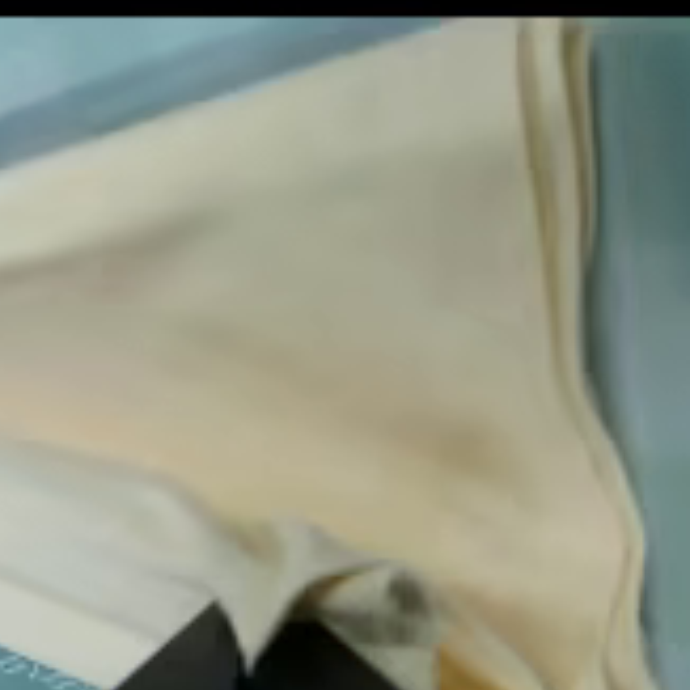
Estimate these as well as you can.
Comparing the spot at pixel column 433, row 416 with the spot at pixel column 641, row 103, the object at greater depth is the spot at pixel column 433, row 416.
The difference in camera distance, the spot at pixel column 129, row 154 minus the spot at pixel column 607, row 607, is 49 mm.
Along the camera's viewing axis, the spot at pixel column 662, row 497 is 210 mm out.
